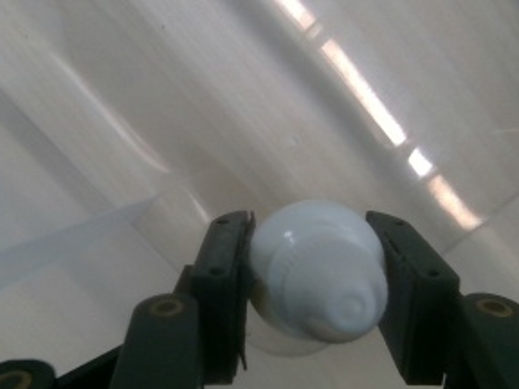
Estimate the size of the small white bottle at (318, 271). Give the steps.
Physical span ≈ 2.6 cm
Opposite edges: (254, 271), (382, 271)
Span in pixels = 382 − 254 = 128 px
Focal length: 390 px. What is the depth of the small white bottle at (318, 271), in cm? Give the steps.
Distance = focal length × physical span ÷ span in pixels = 390 × 2.6 ÷ 128 = 7.9 cm
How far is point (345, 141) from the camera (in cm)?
15.0
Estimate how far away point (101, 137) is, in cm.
15.1
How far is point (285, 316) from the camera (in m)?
0.076
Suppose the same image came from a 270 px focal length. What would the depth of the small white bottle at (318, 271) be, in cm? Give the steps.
Distance = focal length × physical span ÷ span in pixels = 270 × 2.6 ÷ 128 = 5.5 cm
